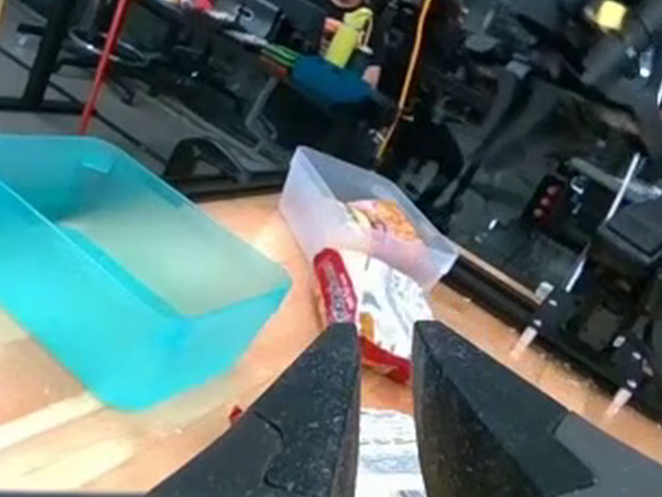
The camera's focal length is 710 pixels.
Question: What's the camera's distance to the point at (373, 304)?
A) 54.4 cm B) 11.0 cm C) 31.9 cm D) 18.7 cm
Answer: A

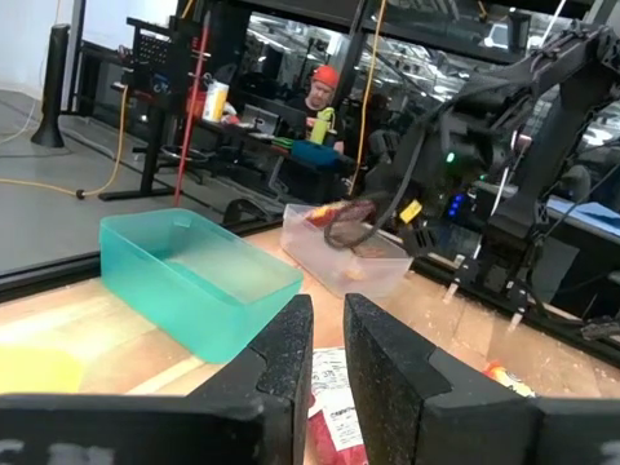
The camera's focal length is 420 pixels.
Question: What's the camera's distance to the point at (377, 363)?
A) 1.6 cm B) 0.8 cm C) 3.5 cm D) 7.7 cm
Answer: D

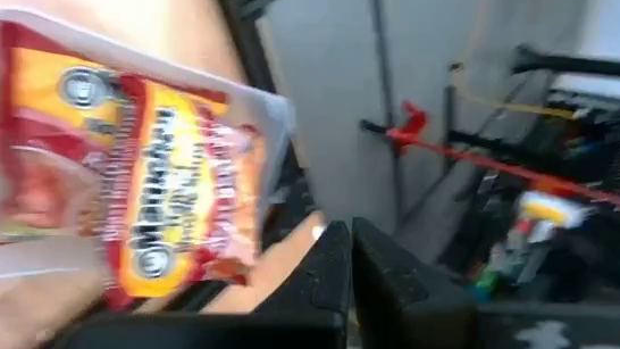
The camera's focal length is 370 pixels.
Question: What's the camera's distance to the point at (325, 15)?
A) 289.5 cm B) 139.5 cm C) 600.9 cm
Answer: B

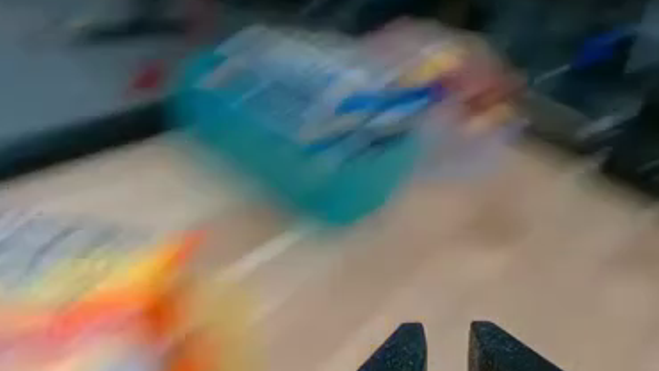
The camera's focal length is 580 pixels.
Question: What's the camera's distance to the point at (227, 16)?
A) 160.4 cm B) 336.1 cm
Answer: B

